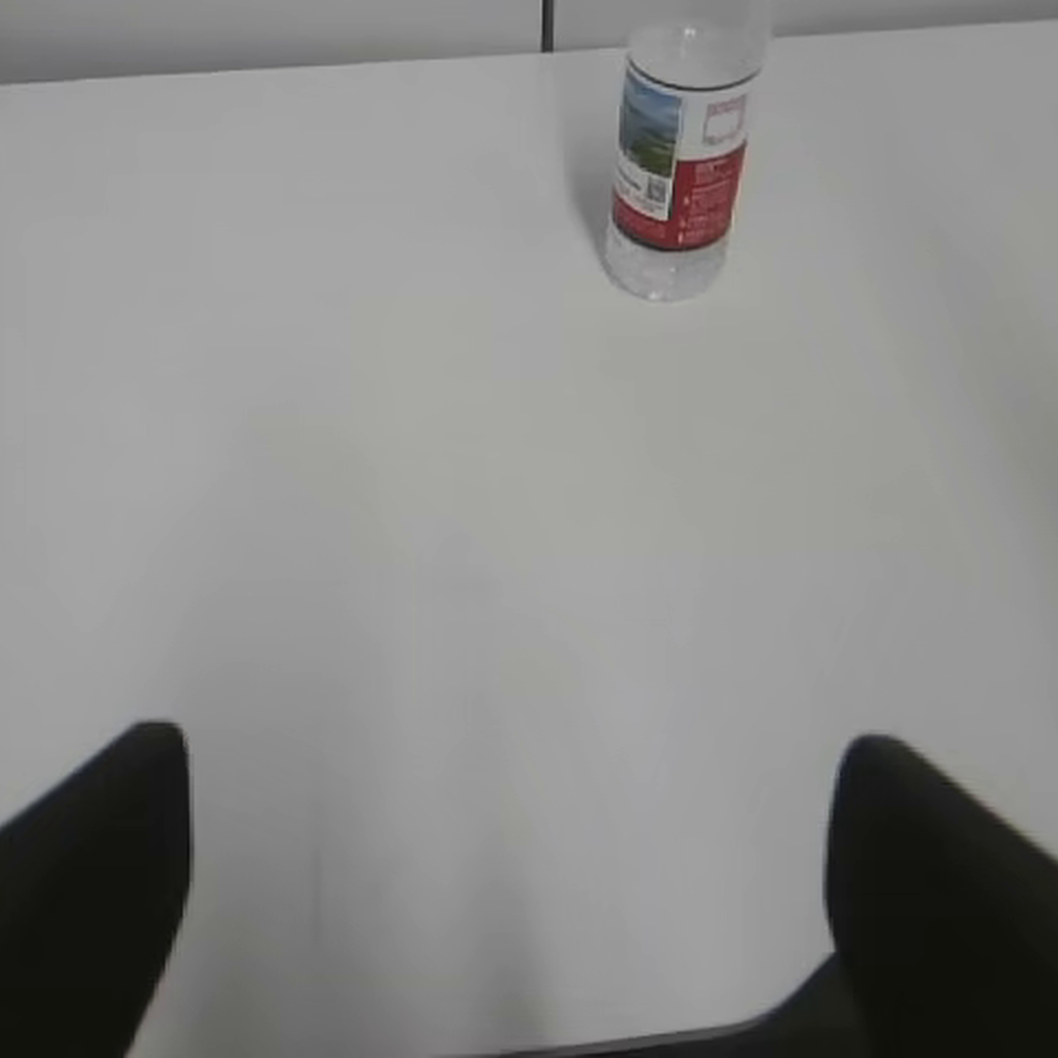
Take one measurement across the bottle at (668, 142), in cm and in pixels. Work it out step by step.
Real size ≈ 5.8 cm
Edge pixels: (621, 133), (744, 157)
Size in the image = √((744 − 621)² + (157 − 133)²) = 125 px
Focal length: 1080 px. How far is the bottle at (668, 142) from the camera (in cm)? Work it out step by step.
Depth = focal length × real size ÷ size in the image = 1080 × 5.8 ÷ 125 = 50.1 cm
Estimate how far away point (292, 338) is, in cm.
54.3
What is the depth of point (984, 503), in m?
0.467
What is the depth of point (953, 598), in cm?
43.6
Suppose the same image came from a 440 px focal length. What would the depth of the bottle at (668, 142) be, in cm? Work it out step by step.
Depth = focal length × real size ÷ size in the image = 440 × 5.8 ÷ 125 = 20.4 cm
